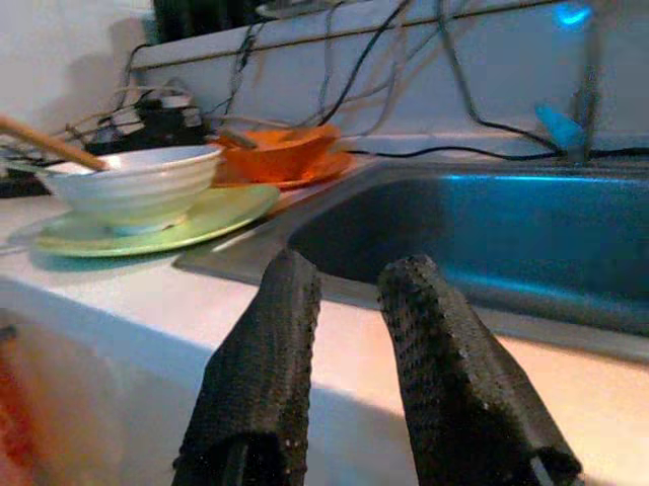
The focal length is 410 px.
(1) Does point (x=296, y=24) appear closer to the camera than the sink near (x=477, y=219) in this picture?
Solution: No.
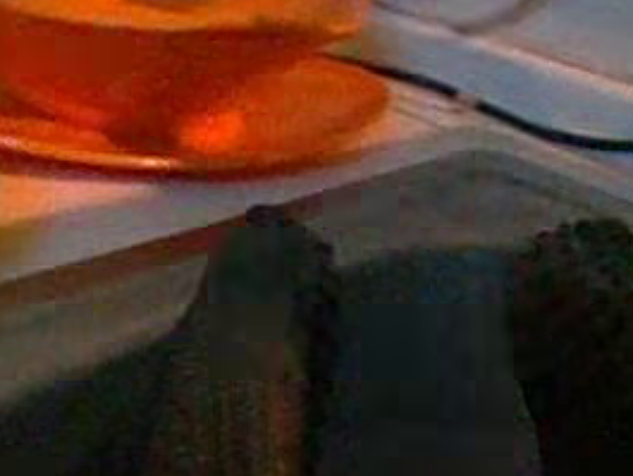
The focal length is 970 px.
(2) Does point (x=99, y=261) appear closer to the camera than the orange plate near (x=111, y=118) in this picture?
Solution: Yes.
